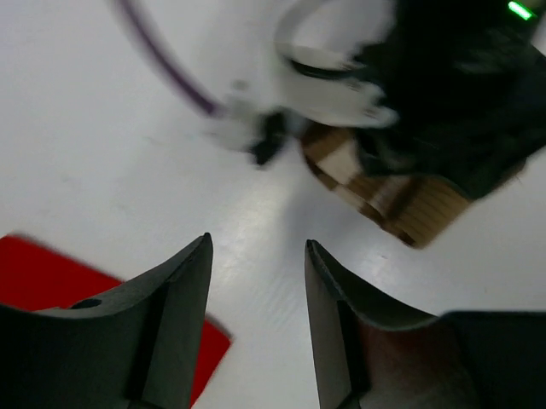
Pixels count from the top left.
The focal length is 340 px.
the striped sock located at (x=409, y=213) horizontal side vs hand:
right
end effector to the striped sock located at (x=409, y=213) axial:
2.6 inches
